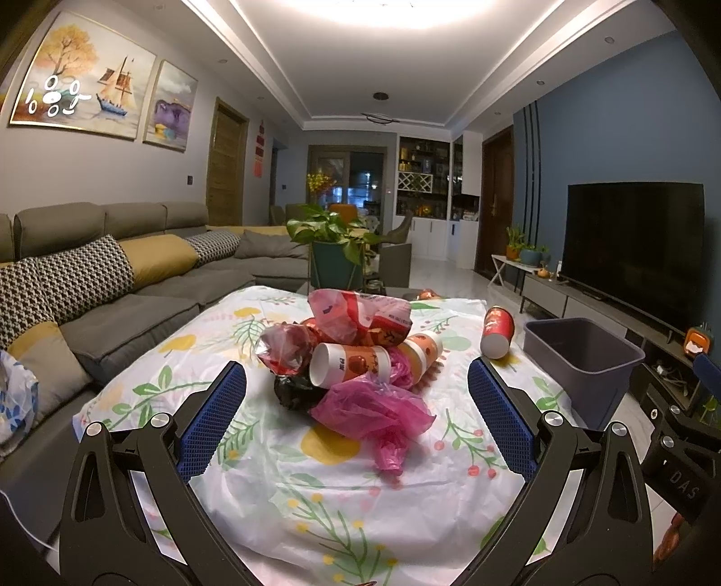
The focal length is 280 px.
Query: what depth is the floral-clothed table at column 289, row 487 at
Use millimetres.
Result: 215
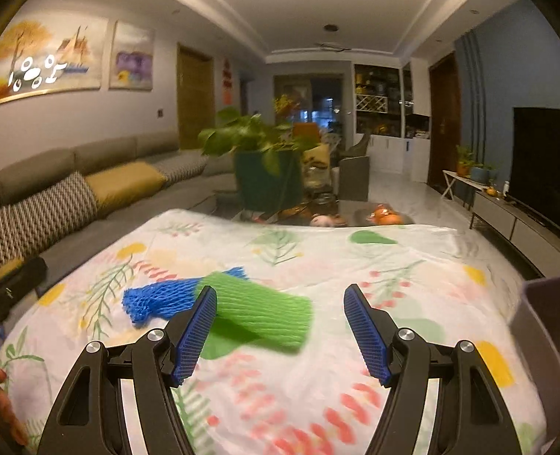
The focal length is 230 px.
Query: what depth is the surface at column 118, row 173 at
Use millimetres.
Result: 1299
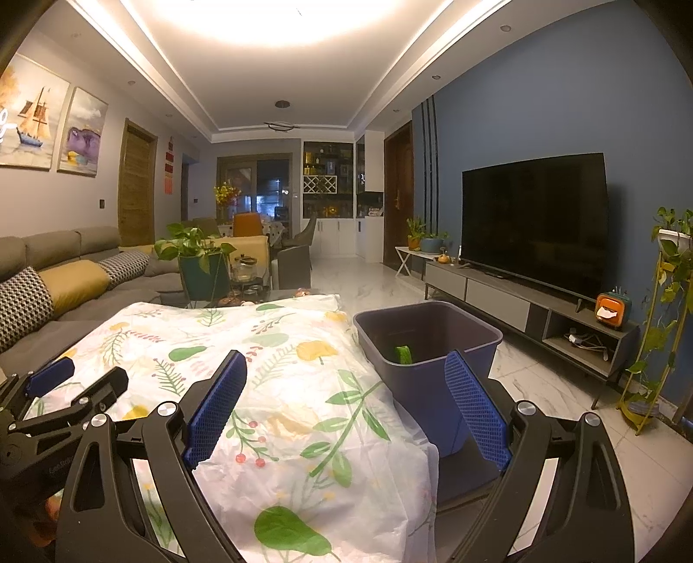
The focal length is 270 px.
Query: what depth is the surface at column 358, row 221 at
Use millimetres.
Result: 5065
